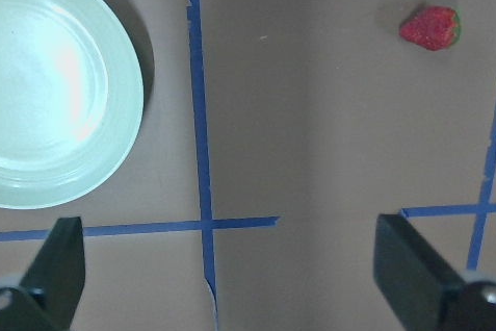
Ignoring sideways offset, the plate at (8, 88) is ahead of the fingertips along the tool axis by 21.4 centimeters.
The in-plane displacement between the gripper axis and the plate amounts to 15.7 centimeters left and 1.0 centimeters up.
